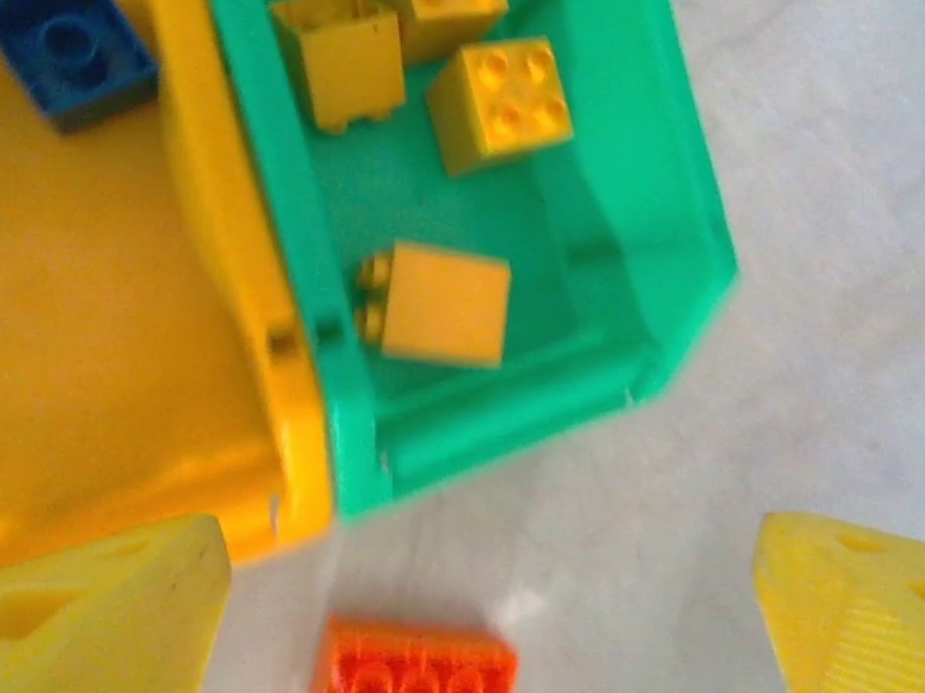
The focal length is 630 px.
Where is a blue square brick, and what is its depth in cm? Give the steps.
Pixel: (66, 41)
Opposite edges: (19, 79), (121, 12)
Apparent size = √((121 - 19)² + (79 - 12)²) = 122 px
Physical size ≈ 3.1 cm
Distance = focal length × physical size / apparent size = 630 × 3.1 / 122 = 16.0 cm
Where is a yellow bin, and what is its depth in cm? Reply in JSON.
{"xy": [148, 394], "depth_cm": 18.8}
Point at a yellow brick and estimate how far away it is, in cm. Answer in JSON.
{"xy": [338, 34], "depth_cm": 18.3}
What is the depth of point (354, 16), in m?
0.205
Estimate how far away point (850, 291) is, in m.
0.308
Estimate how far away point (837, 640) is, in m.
0.074
